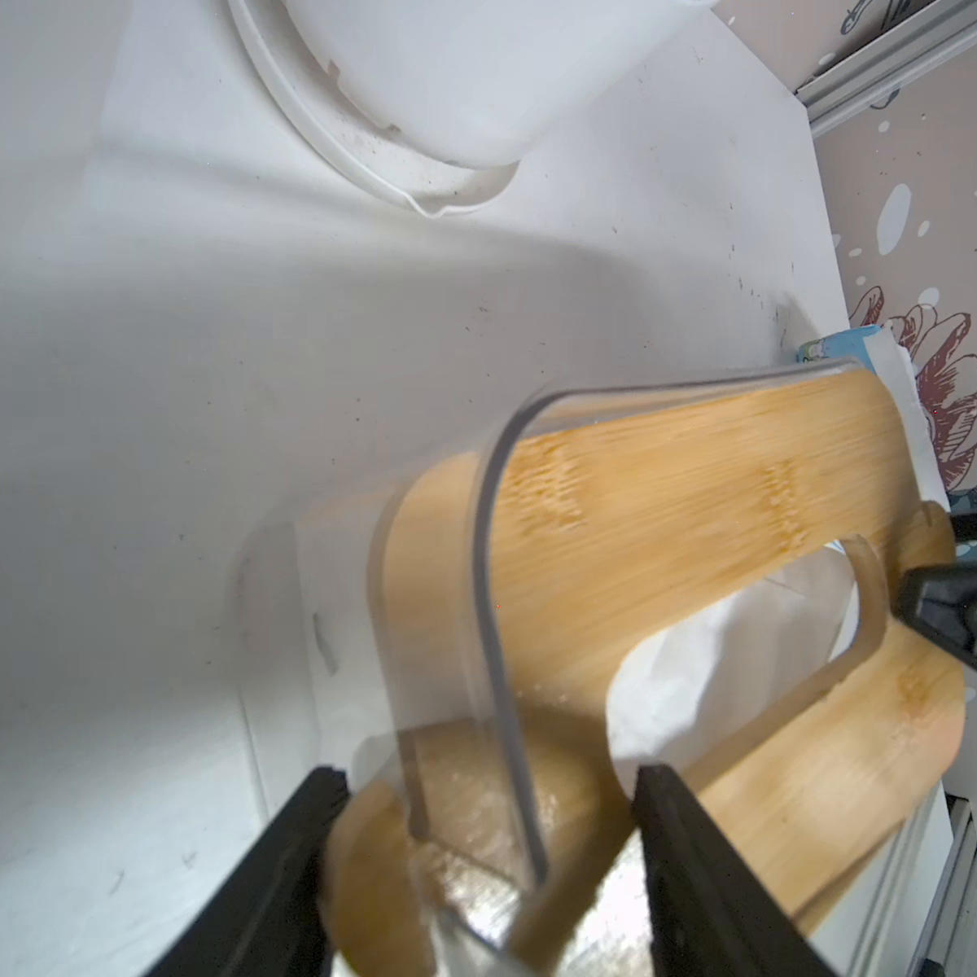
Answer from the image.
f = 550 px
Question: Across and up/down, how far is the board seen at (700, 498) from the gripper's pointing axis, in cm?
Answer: You'd move 4.1 cm to the right and 3.4 cm up.

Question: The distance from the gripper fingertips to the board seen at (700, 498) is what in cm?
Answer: It's 6.4 cm.

